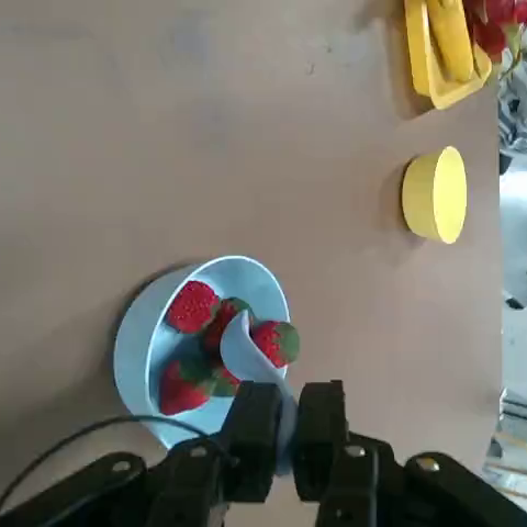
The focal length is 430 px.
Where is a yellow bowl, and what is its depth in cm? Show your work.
Pixel: (426, 208)
Edges: (434, 155), (434, 238)
Size in the image = 238 - 155 = 83 px
Actual size ≈ 9.8 cm
Distance = focal length · actual size / size in the image = 430 · 9.8 / 83 = 50.8 cm
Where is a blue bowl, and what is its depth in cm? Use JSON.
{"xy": [145, 340], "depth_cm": 21.2}
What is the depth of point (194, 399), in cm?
25.3
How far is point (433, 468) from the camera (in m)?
0.101
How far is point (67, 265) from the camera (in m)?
0.219
